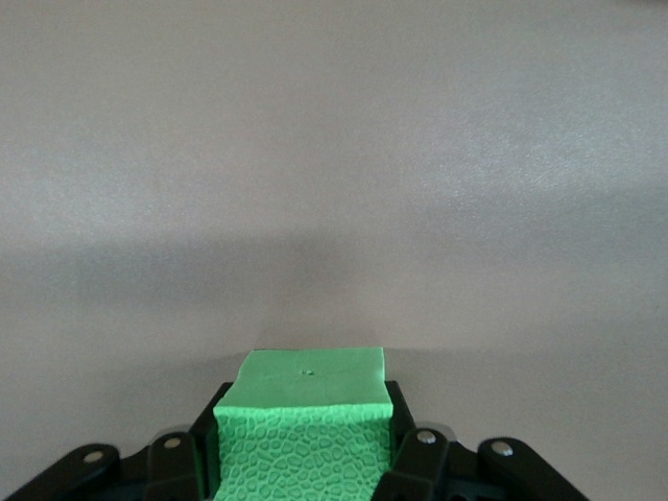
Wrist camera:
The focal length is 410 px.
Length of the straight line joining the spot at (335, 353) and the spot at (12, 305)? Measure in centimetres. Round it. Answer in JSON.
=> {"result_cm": 16}
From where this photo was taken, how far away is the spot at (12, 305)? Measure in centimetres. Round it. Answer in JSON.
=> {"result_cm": 19}
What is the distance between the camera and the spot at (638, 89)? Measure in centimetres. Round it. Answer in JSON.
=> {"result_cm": 17}
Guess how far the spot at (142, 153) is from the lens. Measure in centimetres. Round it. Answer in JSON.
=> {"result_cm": 18}
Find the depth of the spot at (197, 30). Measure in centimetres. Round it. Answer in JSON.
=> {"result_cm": 18}
